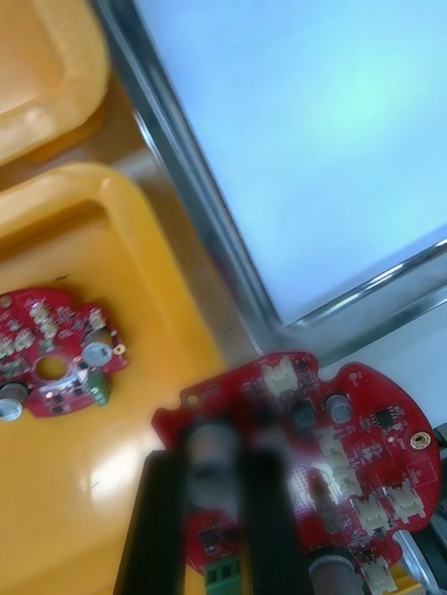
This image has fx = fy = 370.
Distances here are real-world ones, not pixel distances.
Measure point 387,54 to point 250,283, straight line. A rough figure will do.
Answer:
155 mm
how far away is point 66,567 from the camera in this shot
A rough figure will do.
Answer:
278 mm
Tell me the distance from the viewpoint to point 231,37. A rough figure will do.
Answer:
193 mm
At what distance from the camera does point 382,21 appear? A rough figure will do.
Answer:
204 mm
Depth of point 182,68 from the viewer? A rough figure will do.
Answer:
194 mm
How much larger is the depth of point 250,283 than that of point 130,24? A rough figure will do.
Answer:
52 mm
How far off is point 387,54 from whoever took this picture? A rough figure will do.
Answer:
209 mm
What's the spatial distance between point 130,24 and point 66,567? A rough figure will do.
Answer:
367 mm
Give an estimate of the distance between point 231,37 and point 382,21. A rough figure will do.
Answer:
88 mm
